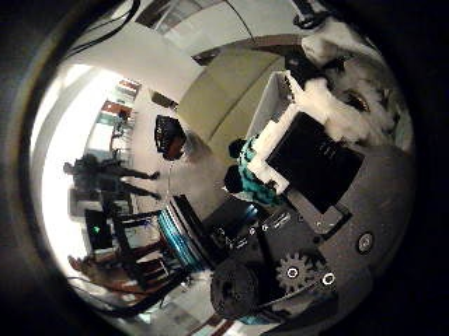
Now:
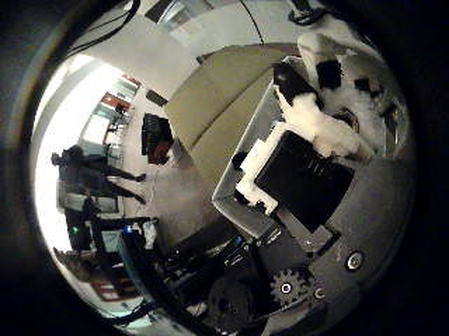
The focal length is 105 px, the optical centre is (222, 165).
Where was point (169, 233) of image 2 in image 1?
hidden
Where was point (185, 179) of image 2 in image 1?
[199, 172]
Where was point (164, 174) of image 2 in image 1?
[178, 170]
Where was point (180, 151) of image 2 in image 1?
[191, 149]
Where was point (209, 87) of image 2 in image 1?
[217, 90]
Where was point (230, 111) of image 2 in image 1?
[238, 109]
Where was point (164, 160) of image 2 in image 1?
[178, 157]
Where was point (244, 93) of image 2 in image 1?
[247, 94]
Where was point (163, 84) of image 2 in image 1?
[171, 88]
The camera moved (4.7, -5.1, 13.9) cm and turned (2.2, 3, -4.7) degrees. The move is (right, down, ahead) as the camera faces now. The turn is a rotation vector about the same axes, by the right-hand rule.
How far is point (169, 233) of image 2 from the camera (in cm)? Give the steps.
In image 1: hidden, so can't triangulate
Depth by eye: about 109.4 cm
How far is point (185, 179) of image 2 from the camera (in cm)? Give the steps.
In image 1: (199, 172)
Lens distortion: small
Corrected for the turn = (199, 172) rotated by (-2.2, -3, 4.7) degrees = (192, 174)
Disparity in x = 192 - 185 = 7 px, too small to triangulate
Depth by eye: about 107.0 cm
